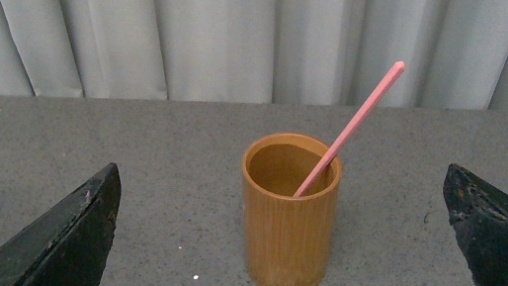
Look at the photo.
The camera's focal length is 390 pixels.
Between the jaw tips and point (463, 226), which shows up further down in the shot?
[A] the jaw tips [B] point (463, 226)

[B]

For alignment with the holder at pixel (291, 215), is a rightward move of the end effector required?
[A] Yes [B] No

[A]

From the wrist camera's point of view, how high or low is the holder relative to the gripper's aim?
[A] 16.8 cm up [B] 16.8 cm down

[B]

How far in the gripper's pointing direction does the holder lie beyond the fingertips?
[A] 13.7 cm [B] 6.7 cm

[A]

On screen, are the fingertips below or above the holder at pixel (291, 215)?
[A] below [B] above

[B]

